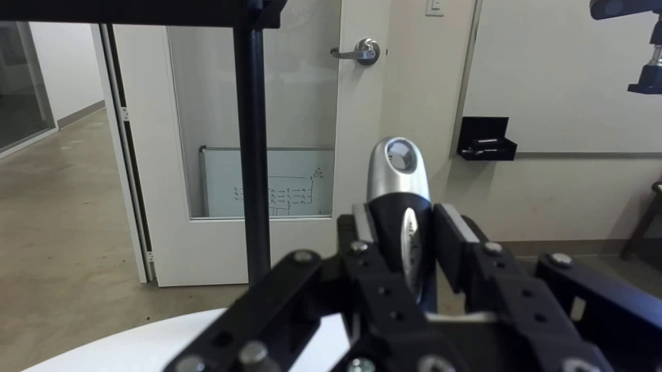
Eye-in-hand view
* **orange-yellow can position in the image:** Not in view.
